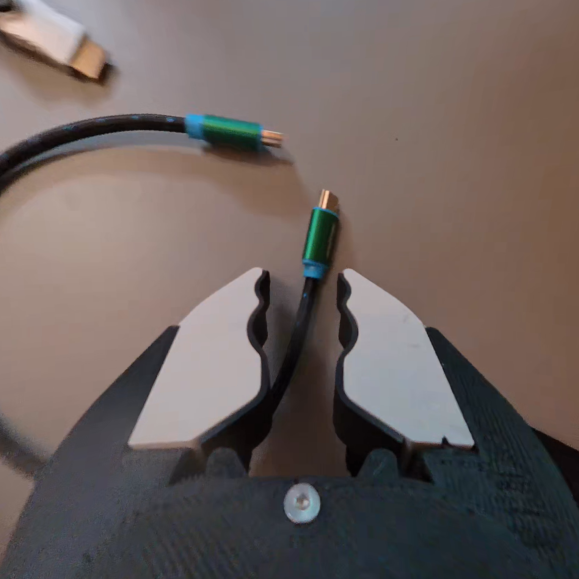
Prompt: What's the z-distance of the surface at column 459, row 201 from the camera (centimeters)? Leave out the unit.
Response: 16.9

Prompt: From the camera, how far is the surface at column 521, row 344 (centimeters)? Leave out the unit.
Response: 17.5

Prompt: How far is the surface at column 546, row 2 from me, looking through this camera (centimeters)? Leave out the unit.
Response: 17.4

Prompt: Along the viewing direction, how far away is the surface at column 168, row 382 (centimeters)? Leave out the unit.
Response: 7.6

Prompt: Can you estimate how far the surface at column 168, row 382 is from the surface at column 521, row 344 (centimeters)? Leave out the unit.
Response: 19.6

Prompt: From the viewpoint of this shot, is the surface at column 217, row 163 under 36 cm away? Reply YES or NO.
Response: YES.

